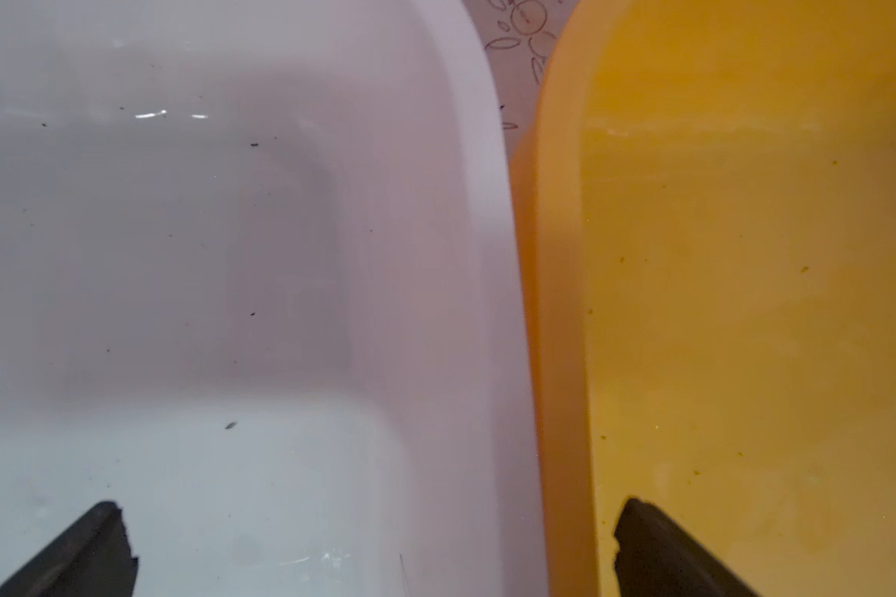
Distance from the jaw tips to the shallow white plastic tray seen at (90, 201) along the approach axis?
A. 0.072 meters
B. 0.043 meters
A

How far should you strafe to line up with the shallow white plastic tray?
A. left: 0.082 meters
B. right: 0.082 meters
A

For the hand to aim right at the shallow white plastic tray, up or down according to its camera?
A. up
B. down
A

